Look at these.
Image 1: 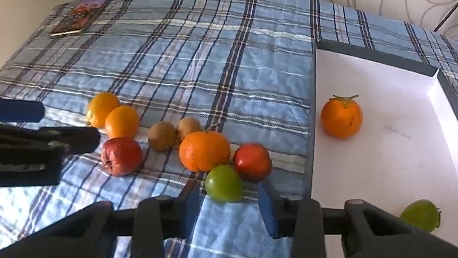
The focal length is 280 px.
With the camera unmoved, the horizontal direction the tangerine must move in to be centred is left.
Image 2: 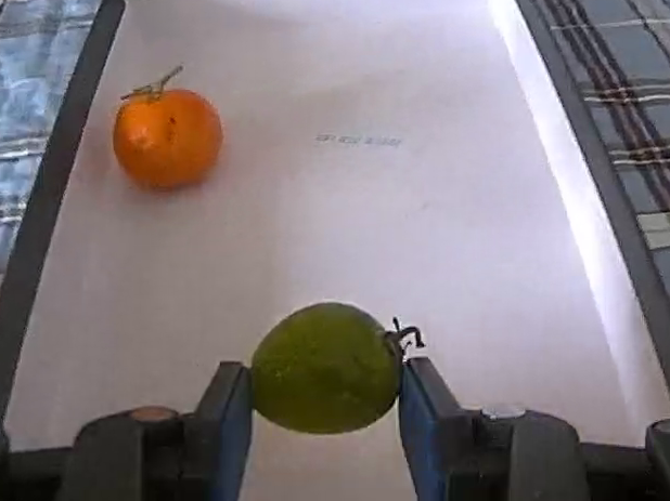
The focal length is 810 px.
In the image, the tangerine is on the left.
